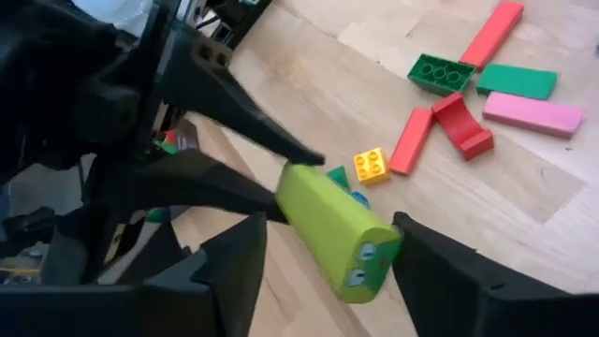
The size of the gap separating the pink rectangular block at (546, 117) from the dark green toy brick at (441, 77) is 2.9 cm.
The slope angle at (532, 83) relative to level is 4°.
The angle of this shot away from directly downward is 39°.
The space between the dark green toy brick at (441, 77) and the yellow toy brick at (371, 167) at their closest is 8.2 cm.
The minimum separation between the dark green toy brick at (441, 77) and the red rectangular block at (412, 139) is 1.9 cm.
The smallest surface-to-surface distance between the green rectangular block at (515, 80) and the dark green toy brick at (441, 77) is 0.9 cm.
